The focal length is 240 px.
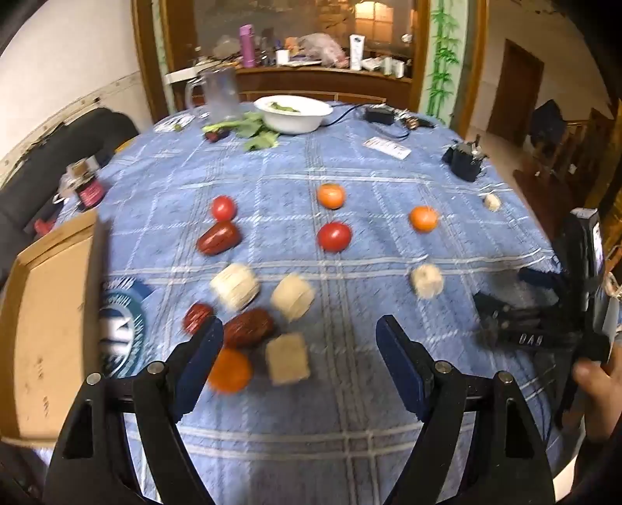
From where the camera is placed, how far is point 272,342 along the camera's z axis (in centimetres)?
15.7

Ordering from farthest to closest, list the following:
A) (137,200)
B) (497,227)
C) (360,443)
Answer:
(137,200) > (497,227) > (360,443)

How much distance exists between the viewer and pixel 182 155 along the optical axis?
0.40 metres

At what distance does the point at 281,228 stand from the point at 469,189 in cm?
33.0

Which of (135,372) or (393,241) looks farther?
(393,241)

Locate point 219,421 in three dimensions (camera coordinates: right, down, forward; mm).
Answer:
(-57, 120, 135)

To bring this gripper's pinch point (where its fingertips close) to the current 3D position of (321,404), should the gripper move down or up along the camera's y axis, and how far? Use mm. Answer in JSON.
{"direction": "down", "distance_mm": 71}

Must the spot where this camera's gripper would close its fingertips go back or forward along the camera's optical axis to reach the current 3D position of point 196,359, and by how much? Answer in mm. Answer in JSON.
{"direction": "back", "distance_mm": 52}

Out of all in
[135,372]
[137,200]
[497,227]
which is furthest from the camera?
[137,200]

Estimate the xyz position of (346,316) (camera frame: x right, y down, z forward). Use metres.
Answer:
(0.039, 0.051, 0.193)

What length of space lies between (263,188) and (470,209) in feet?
1.00

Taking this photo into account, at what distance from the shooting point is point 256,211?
0.908 feet

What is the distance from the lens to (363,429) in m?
0.13

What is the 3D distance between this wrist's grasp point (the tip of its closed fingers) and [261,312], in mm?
53

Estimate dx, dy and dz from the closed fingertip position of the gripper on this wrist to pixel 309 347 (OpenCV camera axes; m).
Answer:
(0.008, 0.037, 0.045)

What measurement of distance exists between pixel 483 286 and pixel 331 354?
183mm

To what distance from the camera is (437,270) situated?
0.623 feet

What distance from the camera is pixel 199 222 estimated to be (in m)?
0.27

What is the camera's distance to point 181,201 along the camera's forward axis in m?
0.30

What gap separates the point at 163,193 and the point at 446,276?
387 mm

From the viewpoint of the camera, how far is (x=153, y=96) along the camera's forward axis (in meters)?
1.05

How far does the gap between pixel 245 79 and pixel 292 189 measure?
0.90 metres

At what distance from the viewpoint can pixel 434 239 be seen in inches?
9.83

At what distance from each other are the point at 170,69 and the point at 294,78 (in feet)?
2.47

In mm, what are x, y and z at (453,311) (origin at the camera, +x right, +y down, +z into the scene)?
(146, 54, 189)

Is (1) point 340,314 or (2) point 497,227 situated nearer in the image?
(1) point 340,314
